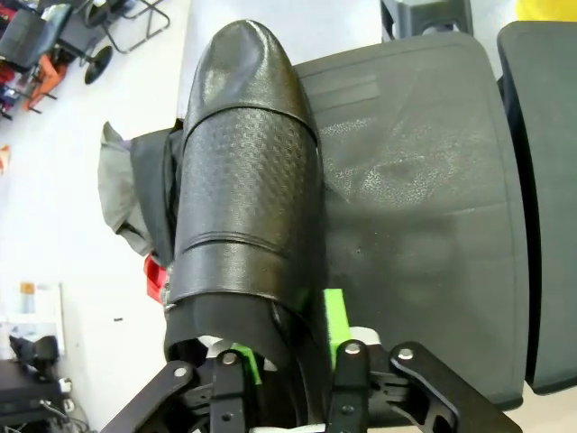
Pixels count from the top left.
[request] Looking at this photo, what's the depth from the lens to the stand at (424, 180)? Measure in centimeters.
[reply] 18.0 centimeters
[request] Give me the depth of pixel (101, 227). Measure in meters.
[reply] 1.745 meters
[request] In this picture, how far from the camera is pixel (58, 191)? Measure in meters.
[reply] 2.026 meters
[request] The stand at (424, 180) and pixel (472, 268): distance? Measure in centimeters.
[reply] 6.1 centimeters
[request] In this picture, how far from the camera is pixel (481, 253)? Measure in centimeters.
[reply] 17.2 centimeters
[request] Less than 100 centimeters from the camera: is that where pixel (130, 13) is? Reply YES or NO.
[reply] NO
